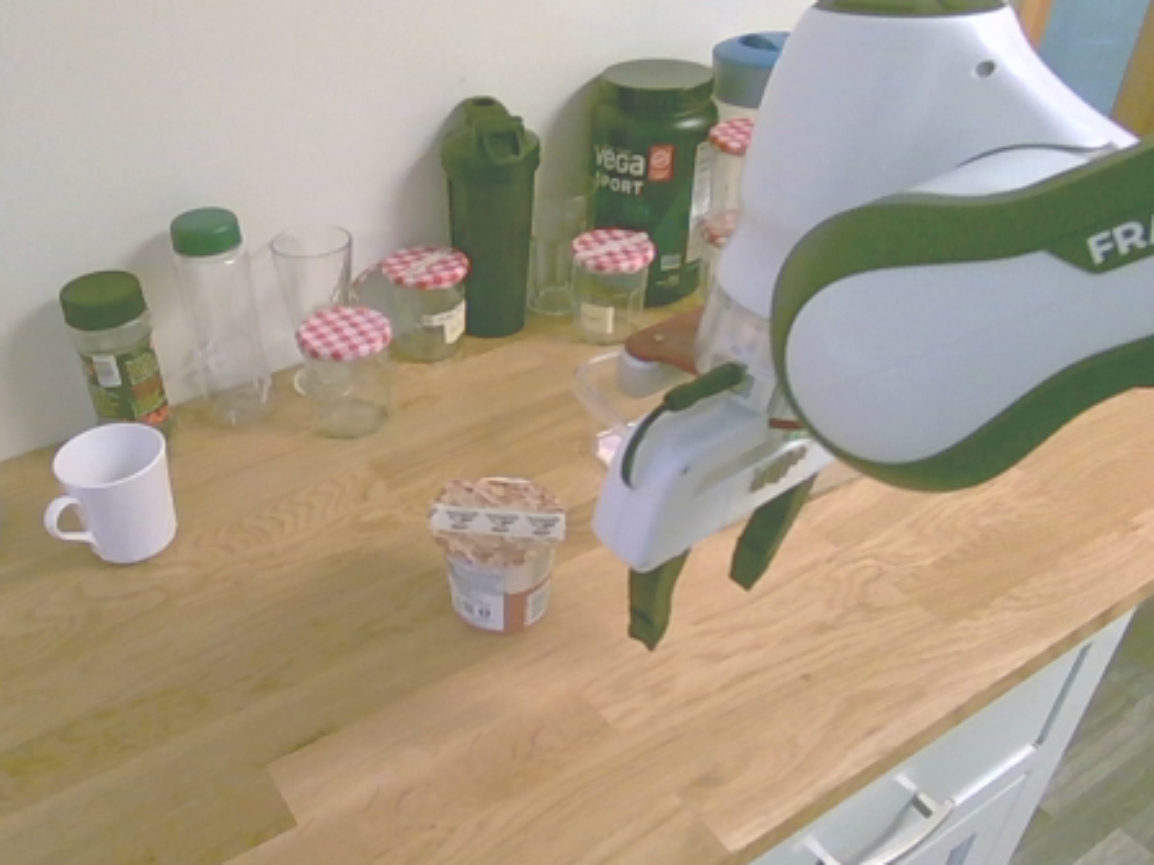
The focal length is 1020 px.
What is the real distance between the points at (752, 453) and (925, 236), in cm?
20.6
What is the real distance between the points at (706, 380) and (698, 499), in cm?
6.1
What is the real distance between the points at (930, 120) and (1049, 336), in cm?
12.9
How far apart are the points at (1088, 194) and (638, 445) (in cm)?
20.8
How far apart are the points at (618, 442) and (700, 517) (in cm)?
6.4
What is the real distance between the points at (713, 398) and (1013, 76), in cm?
17.1
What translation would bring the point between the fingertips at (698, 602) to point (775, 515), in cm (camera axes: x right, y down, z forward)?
3.9, -5.4, -2.1
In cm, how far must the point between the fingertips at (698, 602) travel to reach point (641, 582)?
7.1
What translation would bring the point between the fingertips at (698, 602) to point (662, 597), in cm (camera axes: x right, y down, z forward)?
-3.6, -1.1, -6.3
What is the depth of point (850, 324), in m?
0.32
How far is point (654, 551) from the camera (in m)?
0.49
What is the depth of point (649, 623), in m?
0.58
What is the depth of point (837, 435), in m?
0.34
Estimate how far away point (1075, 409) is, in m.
0.30
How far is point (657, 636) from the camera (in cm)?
57.7
